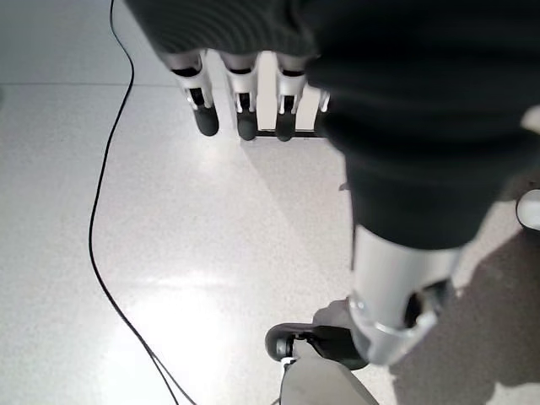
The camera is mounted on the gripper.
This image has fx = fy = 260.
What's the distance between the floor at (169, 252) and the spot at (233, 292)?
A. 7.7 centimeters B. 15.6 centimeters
B. 15.6 centimeters
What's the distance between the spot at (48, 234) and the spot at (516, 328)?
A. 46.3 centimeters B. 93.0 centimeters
B. 93.0 centimeters
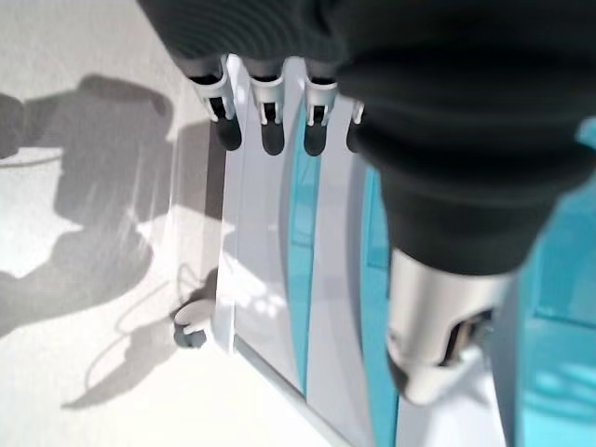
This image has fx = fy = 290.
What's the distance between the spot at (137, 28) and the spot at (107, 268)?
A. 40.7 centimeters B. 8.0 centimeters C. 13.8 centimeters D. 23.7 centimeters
A. 40.7 centimeters
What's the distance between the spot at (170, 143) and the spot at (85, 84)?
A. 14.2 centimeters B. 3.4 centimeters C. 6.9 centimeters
A. 14.2 centimeters
